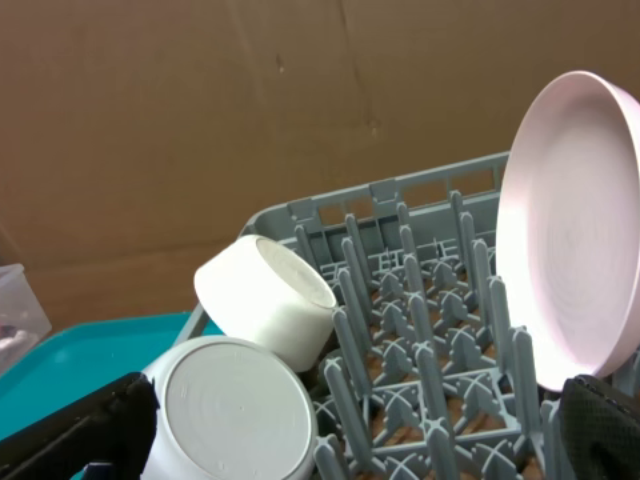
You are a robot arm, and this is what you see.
Which one is more in the foreground, point (46, 263) or point (279, 312)? Tell me briefly.
Pretty sure it's point (279, 312).
What depth would a depth sensor at the camera report for point (591, 450) in centimetres? Tell me briefly.
7.9 centimeters, roughly.
Depth reading at point (459, 396) in centimetres? Tell me briefly.
29.7 centimeters from the camera.
Distance of point (536, 142) from the lens in centimetres? Tell me briefly.
I'd estimate 29.5 centimeters.
How far off is point (72, 263) from whoever took this picture in centimetres? Tell me briefly.
About 88.9 centimeters from the camera.
